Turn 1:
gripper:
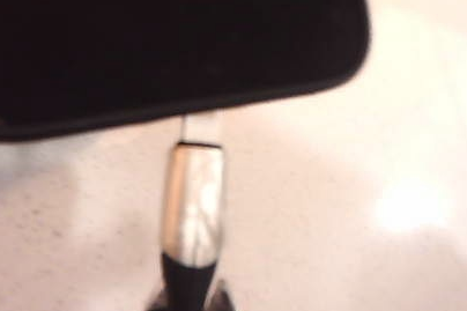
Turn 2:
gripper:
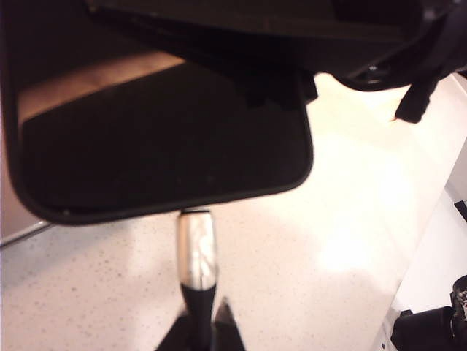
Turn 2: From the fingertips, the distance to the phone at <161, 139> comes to five centimetres.
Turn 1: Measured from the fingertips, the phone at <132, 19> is five centimetres away.
